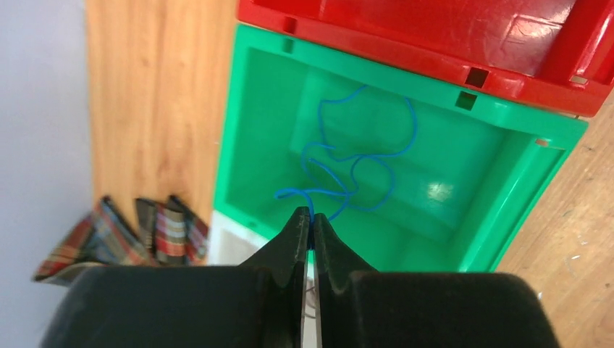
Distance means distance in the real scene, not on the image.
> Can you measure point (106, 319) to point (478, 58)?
21.2 cm.
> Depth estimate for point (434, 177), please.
21.8 cm.
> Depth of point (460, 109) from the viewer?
13.0 cm.
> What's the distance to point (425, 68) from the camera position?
13.1 cm.
